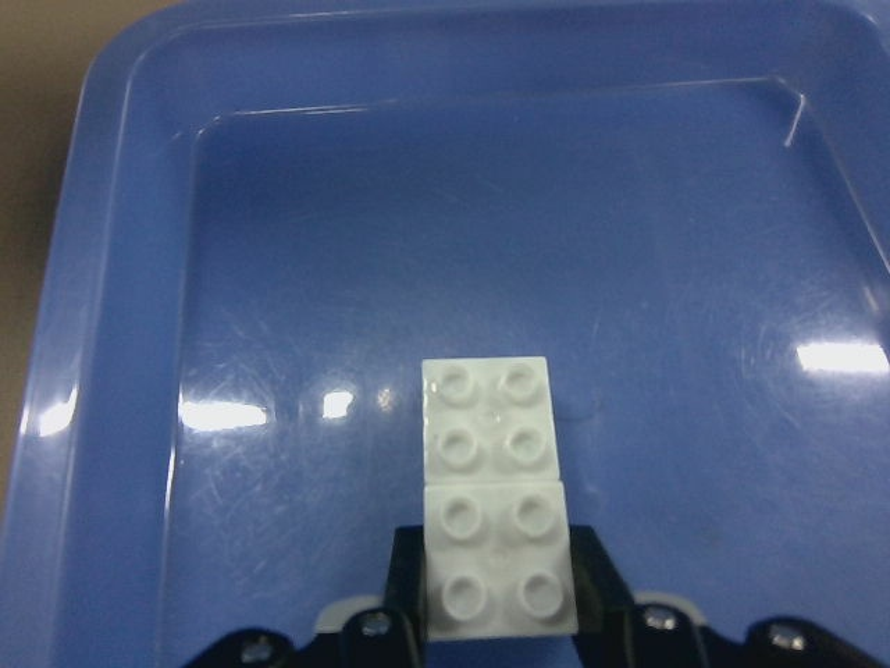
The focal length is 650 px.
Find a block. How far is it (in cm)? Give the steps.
Location: (490, 432)
Edge pixels: (424, 422), (552, 418)
Size in the image = √((552 − 424)² + (422 − 418)²) = 128 px
Actual size ≈ 3.1 cm
Distance = focal length × actual size ÷ size in the image = 650 × 3.1 ÷ 128 = 15.7 cm
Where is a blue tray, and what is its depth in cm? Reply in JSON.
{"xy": [323, 195], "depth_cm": 21.2}
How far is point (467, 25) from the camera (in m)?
0.214
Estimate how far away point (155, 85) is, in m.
0.205
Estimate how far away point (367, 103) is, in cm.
22.9
